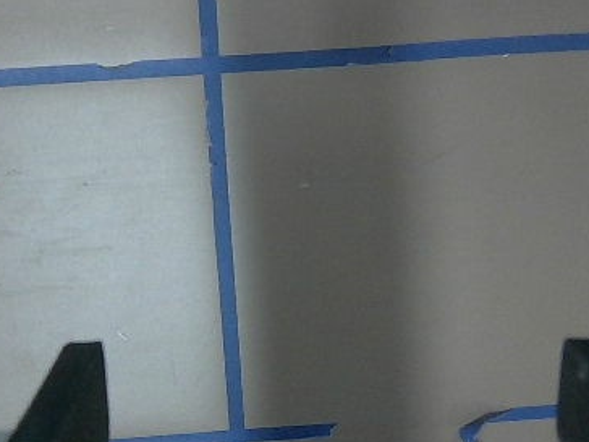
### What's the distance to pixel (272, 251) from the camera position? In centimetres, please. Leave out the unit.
45.5

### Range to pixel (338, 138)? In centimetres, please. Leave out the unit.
43.6

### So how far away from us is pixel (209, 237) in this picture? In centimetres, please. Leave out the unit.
44.9

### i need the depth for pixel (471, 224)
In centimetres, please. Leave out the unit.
45.8

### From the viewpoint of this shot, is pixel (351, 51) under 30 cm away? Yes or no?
no

